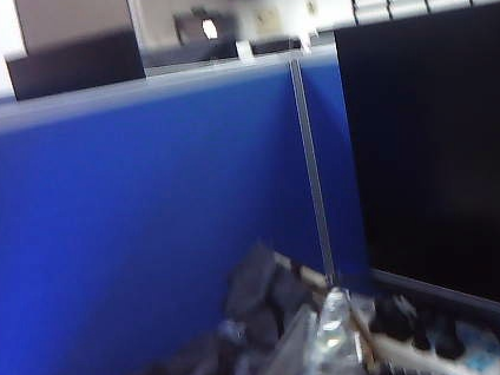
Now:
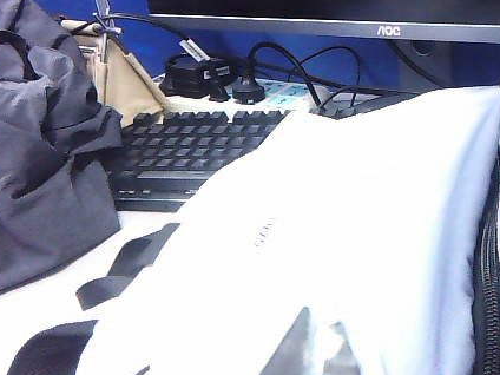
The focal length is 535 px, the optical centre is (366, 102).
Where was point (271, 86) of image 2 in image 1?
[468, 336]
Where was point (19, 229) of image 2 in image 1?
out of view
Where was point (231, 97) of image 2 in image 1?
[432, 345]
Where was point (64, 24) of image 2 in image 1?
[303, 275]
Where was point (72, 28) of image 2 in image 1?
[310, 283]
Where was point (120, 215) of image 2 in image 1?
out of view
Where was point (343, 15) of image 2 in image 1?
out of view
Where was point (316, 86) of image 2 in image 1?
out of view
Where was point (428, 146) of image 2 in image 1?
out of view
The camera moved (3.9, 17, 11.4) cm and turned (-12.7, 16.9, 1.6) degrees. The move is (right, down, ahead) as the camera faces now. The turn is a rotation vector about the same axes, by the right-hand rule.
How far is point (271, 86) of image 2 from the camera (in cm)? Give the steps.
In image 1: (468, 336)
Lens distortion: small
Corrected for the turn = (468, 336) rotated by (12.7, -16.9, -1.6) degrees = (311, 202)
Shift in y = 202 - 86 = 116 px
Pixels from centre = 202 - 102 = 100 px
Depth = (focal length * move down - pixels from centre * move ahead) / shift = (535 * 17 - 100 * 11.4) / 116 = (9095 - 1140) / 116 = 7955 / 116 = 68.6 cm
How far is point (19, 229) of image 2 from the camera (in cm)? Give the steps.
In image 1: out of view, so can't triangulate
Estimated depth ≈ 42.5 cm
